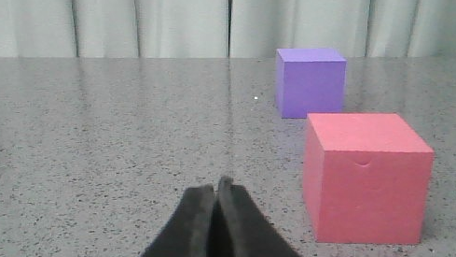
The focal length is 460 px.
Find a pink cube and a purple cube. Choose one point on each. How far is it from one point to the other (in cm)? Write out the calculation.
Pink cube: pixel (367, 163), depth ~ 25.6 cm
Purple cube: pixel (310, 74), depth ~ 45.2 cm
Gap across the image ~ 6.5 cm
Depth gap = 45.2 - 25.6 = 19.6 cm
Total distance = sqrt(gap across the image**2 + depth gap**2) = sqrt(6.5**2 + 19.6**2) = 20.6 cm
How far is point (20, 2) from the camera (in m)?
0.703
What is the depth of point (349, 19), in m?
0.703
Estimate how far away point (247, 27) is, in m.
0.712
